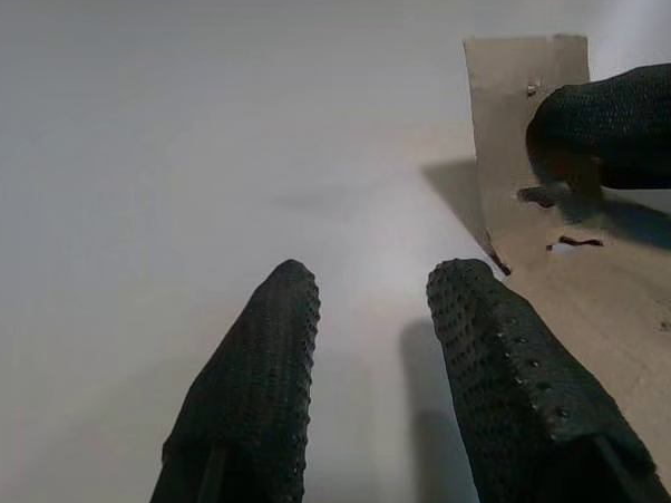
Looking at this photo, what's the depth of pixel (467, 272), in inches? Around 3.4 in
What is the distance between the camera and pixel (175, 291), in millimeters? Around 142 mm
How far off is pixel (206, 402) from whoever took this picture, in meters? Around 0.063 m
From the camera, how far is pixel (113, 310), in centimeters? Around 13.5 cm
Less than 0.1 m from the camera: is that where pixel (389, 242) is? No
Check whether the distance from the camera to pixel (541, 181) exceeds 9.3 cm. Yes
